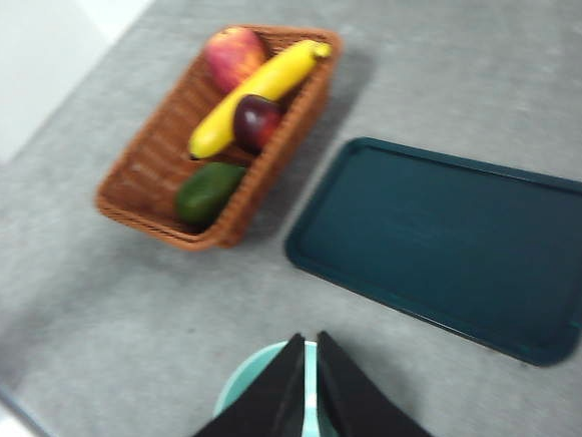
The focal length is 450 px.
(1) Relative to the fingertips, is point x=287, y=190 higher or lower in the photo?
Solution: Higher
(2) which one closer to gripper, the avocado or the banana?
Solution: The avocado
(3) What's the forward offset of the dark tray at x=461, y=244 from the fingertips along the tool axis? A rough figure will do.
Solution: Approx. 0.27 m
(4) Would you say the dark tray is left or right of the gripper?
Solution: Right
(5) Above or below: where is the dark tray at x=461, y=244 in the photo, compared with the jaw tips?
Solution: Above
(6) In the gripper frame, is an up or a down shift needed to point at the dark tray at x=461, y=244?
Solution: Down
